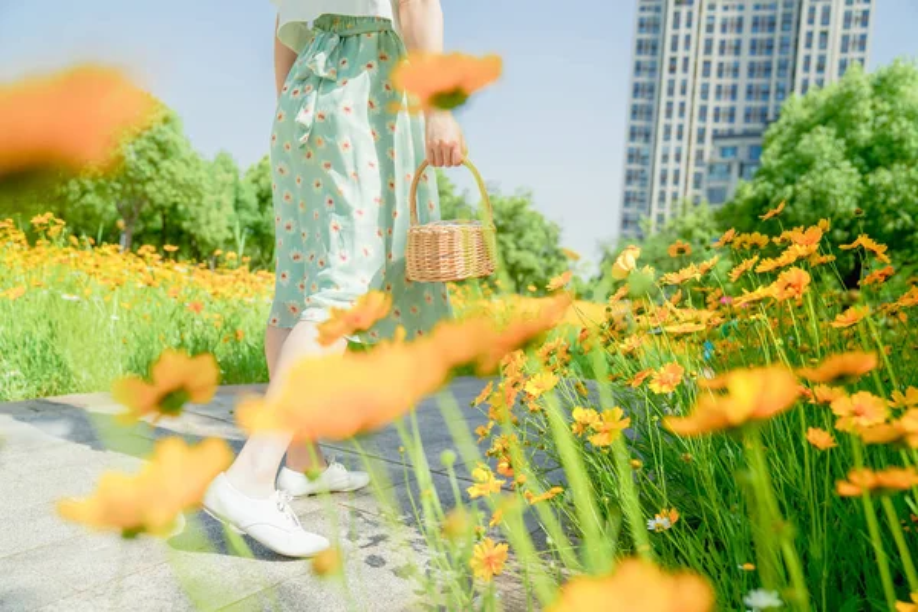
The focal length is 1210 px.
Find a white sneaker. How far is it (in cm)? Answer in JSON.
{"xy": [262, 519], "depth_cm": 218.1}
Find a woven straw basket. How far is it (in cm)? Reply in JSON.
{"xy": [450, 242], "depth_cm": 225.5}
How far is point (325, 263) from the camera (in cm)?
237.8
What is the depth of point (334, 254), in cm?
237.2
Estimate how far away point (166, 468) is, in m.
1.281
